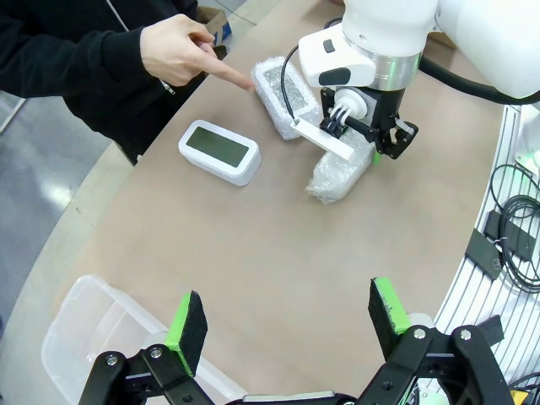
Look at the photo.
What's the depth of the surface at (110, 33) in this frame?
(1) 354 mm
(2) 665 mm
(1)
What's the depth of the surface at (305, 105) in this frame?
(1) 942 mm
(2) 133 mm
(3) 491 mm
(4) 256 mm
(3)
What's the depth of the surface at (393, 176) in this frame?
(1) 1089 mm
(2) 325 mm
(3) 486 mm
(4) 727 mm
(3)
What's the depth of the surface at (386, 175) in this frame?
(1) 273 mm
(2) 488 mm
(2)
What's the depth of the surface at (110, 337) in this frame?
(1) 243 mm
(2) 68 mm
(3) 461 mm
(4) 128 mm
(3)
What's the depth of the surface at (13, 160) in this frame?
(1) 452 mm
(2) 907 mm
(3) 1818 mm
(3)
